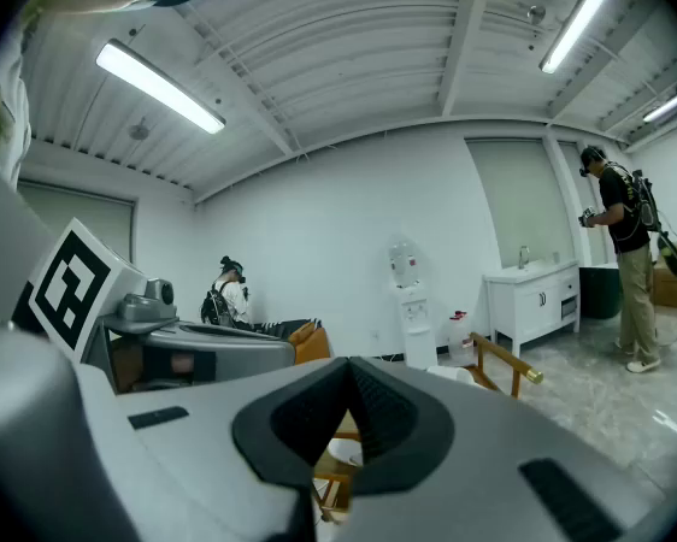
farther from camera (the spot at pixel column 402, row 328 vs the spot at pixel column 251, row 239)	the spot at pixel column 251, row 239
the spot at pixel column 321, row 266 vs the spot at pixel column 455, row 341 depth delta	1.8 feet
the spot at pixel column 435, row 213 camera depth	5.8 feet
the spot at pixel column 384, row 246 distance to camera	6.2 feet
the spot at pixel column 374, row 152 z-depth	6.3 feet
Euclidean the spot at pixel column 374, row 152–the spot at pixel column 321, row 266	5.0 feet
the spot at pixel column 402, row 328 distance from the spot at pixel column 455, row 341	1.9 feet
